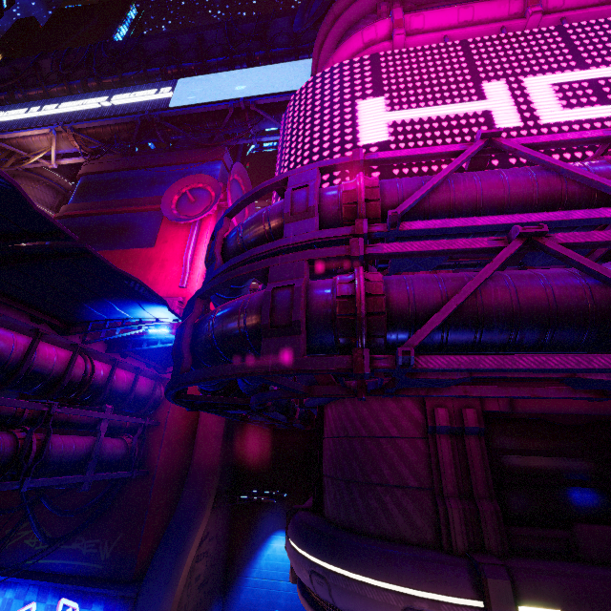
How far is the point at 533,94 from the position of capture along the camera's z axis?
28.2 feet

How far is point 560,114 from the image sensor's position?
26.6ft

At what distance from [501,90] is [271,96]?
63.0 ft

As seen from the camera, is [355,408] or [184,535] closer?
[355,408]

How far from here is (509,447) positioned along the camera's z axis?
22.4ft

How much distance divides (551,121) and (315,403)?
10.2 meters

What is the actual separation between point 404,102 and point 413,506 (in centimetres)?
1083

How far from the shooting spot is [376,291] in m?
4.86

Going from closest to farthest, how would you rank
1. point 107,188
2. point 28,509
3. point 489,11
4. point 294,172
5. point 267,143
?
point 294,172
point 28,509
point 489,11
point 107,188
point 267,143

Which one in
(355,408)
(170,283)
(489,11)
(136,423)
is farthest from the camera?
(170,283)

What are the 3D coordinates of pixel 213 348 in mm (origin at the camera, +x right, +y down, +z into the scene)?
(-1848, 871, 6129)

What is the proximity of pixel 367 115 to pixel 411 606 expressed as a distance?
38.3ft

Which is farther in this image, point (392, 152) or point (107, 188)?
point (107, 188)

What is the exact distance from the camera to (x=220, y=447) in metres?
16.3

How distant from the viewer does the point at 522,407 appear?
7.00 m

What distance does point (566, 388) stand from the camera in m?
5.73

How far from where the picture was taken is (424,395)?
6.06 meters

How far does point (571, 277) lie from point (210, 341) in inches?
244

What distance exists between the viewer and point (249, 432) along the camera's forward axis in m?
20.3

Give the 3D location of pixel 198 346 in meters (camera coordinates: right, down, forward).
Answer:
(-2.28, 0.86, 6.48)

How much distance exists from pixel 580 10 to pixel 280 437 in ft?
81.0

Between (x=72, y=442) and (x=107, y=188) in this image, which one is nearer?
(x=72, y=442)

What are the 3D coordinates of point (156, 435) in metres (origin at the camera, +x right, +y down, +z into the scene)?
(-7.47, 6.51, 15.27)
